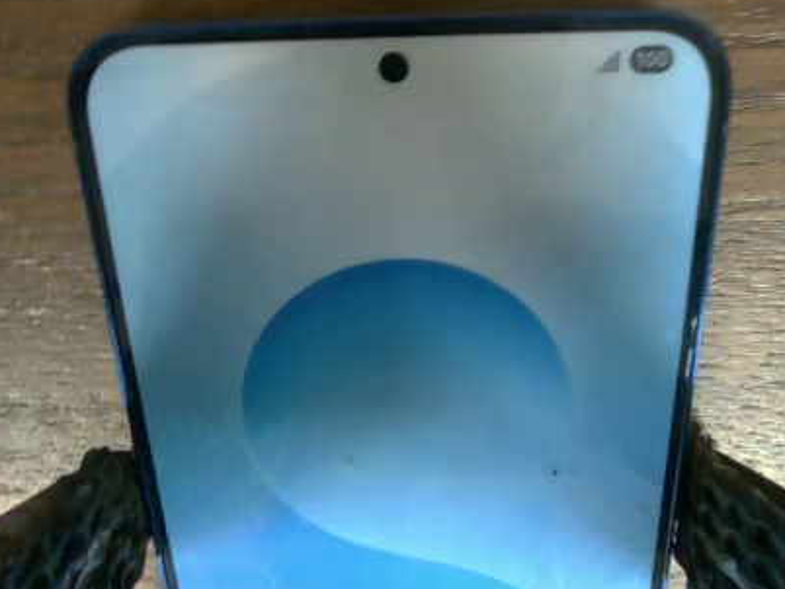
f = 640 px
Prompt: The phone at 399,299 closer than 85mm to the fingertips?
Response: Yes

